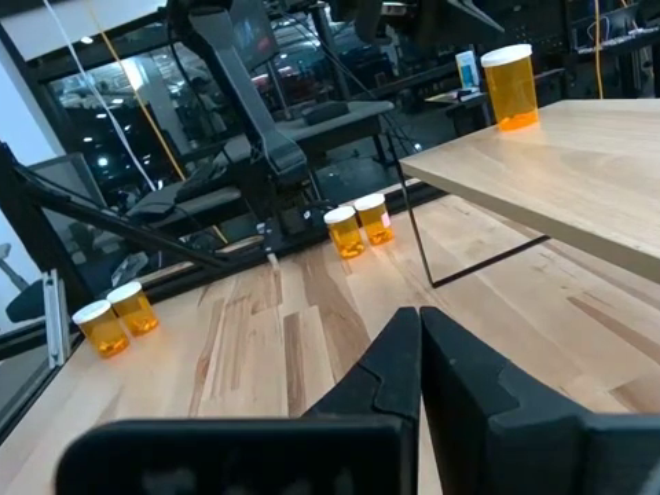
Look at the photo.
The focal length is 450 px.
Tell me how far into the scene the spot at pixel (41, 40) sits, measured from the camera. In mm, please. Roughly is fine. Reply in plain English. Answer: Looks like 3601 mm.
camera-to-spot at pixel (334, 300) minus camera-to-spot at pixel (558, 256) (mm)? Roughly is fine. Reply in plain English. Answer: 95 mm.
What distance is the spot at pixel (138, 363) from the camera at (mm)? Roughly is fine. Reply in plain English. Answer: About 576 mm from the camera.
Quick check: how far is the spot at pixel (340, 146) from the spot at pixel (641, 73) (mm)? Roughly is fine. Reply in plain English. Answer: My estimate is 2992 mm.
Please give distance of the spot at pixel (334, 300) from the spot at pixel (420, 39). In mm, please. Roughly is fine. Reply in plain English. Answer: roughly 308 mm
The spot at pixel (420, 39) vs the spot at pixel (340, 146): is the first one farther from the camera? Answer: No.
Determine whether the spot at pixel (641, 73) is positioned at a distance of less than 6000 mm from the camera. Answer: Yes.
